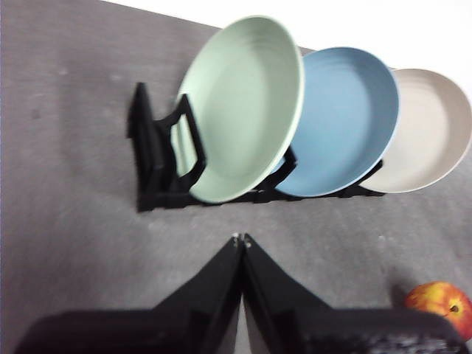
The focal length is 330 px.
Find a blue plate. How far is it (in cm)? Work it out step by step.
Location: (349, 112)
Opposite edges: (328, 193), (358, 49)
Size in the image = √((358 - 328)² + (193 - 49)²) = 147 px
Real size ≈ 18.3 cm
Distance from the camera = focal length · real size / size in the image = 330 · 18.3 / 147 = 41.1 cm
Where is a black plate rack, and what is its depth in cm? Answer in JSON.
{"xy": [146, 130], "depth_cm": 34.1}
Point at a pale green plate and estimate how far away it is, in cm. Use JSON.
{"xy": [243, 85], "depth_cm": 38.0}
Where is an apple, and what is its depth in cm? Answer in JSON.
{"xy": [439, 298], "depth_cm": 38.9}
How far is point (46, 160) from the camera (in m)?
0.356
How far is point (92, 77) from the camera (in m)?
0.458
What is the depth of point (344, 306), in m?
0.396
